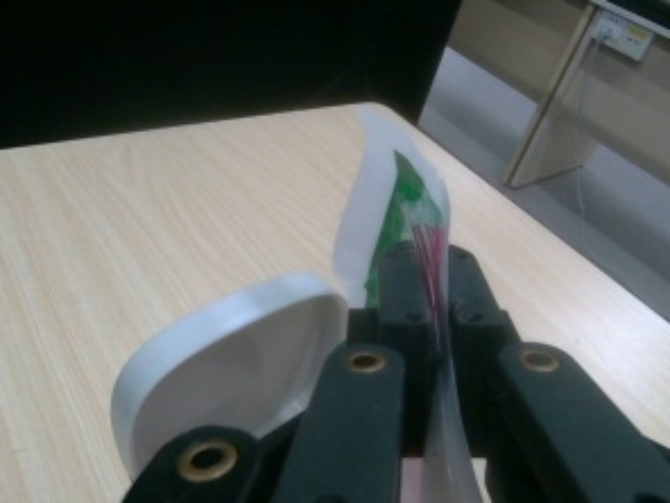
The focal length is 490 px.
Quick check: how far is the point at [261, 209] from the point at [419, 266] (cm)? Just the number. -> 35.9
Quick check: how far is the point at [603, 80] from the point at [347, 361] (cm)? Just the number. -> 174.0
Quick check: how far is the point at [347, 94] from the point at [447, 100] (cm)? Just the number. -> 123.3
